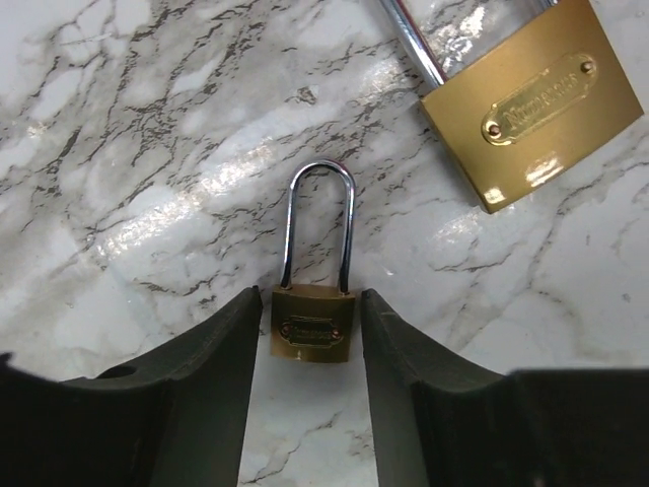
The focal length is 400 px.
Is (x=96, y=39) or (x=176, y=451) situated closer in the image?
(x=176, y=451)

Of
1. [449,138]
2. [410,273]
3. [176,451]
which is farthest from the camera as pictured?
[410,273]

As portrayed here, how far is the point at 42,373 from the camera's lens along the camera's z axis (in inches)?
6.35

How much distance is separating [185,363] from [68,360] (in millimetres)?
113

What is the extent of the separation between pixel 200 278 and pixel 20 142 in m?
0.079

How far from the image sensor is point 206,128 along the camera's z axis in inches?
5.45

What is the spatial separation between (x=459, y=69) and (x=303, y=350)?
4.44 inches

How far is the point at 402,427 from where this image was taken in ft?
0.231

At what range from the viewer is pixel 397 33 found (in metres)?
0.131

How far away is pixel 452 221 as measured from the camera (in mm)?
145

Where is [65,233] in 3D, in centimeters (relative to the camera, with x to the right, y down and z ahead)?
(-9.8, -0.5, 14.7)

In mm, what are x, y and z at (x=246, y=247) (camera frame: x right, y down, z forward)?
(-30, 0, 148)

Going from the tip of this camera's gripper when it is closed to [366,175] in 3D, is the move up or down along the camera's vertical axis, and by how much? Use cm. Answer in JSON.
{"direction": "up", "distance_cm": 4.5}

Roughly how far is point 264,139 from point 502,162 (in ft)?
0.262

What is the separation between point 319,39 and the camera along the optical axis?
0.131 m

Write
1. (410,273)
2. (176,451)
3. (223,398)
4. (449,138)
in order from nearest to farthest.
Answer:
1. (176,451)
2. (223,398)
3. (449,138)
4. (410,273)

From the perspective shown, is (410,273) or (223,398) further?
(410,273)

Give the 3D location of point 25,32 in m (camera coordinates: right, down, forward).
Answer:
(-0.101, -0.072, 0.132)

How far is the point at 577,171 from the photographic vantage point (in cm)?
14.1

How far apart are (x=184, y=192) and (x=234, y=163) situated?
0.021 meters

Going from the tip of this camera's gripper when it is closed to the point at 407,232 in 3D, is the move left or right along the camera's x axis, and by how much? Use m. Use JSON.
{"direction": "right", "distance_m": 0.036}

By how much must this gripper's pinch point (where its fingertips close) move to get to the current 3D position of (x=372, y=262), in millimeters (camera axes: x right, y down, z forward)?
(23, -14, 0)

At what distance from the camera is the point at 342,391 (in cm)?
16.2

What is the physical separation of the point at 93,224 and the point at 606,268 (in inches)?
7.63

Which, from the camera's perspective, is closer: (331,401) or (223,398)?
(223,398)

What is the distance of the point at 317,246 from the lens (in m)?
0.148

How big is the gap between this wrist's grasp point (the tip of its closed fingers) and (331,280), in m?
0.010
